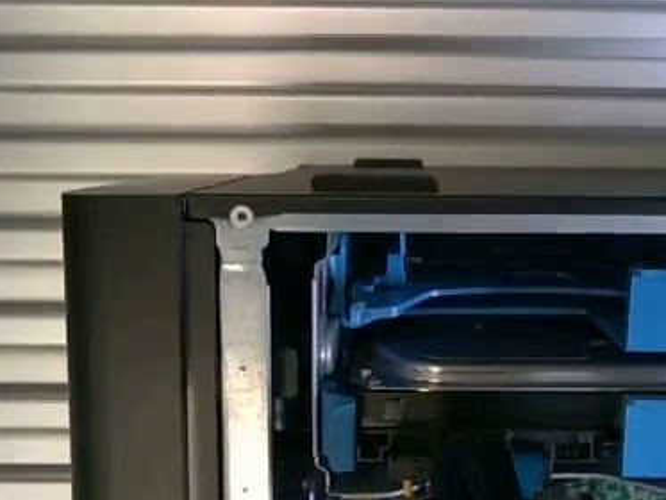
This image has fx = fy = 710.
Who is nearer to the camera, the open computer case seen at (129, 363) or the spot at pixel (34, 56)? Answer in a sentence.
Out of the open computer case seen at (129, 363) and the spot at pixel (34, 56), closest to the camera is the open computer case seen at (129, 363).

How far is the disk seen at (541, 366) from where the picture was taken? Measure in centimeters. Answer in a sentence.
Seen from the camera, the disk seen at (541, 366) lies at a depth of 17.7 cm.

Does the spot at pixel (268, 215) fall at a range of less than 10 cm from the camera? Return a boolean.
false

